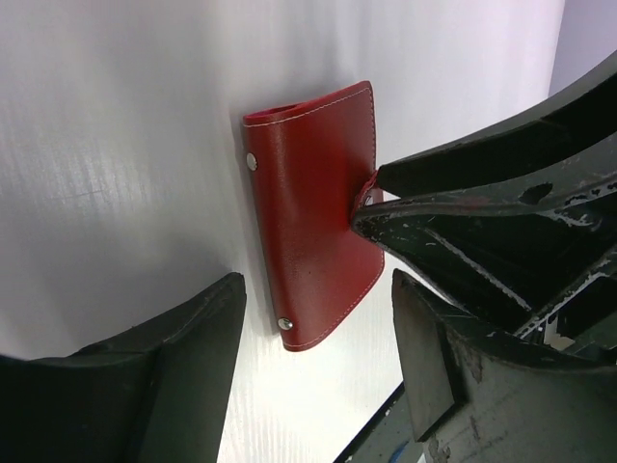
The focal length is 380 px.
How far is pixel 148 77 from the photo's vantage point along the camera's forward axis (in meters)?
0.109

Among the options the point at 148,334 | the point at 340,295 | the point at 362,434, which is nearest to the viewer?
the point at 148,334

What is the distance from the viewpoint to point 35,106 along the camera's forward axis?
90mm

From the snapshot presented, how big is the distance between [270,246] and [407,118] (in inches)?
5.41

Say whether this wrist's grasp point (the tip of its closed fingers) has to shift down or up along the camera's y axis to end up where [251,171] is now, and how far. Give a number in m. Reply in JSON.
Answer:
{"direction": "up", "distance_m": 0.042}

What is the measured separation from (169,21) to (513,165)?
0.444ft

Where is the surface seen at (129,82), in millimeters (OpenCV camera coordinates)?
(-52, -42, 105)

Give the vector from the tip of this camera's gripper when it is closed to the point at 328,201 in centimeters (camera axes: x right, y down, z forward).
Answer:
(0.5, -3.2, 1.2)

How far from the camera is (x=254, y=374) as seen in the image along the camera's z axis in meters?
0.172

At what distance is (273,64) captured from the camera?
0.144 meters

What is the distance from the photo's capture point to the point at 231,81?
13.1 cm

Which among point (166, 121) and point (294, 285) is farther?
point (294, 285)

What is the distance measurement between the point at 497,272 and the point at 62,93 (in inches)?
5.72

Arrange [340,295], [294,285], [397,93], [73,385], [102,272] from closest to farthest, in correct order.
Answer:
1. [73,385]
2. [102,272]
3. [294,285]
4. [340,295]
5. [397,93]

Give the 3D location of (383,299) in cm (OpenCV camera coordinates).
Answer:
(4.9, 4.7, 26.2)

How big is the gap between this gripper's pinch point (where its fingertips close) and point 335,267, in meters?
0.029

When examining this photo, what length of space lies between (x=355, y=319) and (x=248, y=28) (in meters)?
0.171

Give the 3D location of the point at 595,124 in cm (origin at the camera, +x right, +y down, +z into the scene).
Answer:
(9.9, -3.8, 13.0)

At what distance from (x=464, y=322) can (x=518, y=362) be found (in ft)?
0.101

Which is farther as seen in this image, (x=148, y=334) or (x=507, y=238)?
(x=507, y=238)

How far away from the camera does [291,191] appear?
14.3 cm

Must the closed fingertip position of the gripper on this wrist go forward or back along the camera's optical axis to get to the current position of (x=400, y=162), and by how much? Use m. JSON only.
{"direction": "forward", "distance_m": 0.028}

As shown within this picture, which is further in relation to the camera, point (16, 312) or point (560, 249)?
point (560, 249)

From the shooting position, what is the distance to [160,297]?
0.127 metres

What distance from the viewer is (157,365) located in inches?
2.77

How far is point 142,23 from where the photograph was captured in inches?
4.12
